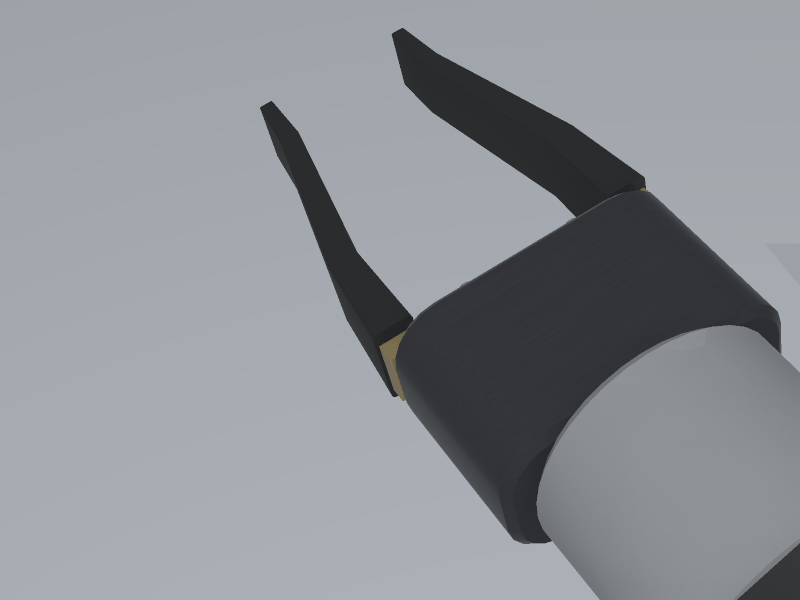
What is the true 3D distance from pixel (554, 167) to pixel (746, 373)? No need to be exact. Tell me briefly.
~11 cm

please estimate depth for pixel (406, 42)
No need to be exact. Answer in a sentence.
Its depth is about 51 cm.

I need the depth offset of pixel (736, 143) relative to pixel (686, 323), please. No need to be exact. Answer in a sentence.
Depth difference is 39 cm.

Which object lies further away from the lens, pixel (50, 233) or pixel (356, 315)? Answer in a sentence.
My answer is pixel (50, 233).

Pixel (746, 373) — depth? No need to be exact. Tell me briefly.
About 38 cm.

From where this photo was taken, how far away is pixel (554, 167)? No need to be exact. Tell me briefly.
Approximately 47 cm.

Report the point-to-point distance between pixel (736, 143) and pixel (50, 233). No need to be exact. Tell me briefly.
About 33 cm, straight-line.

Determine the distance from pixel (406, 42) to pixel (356, 315). No need to be exact. Tell me briefly.
~11 cm

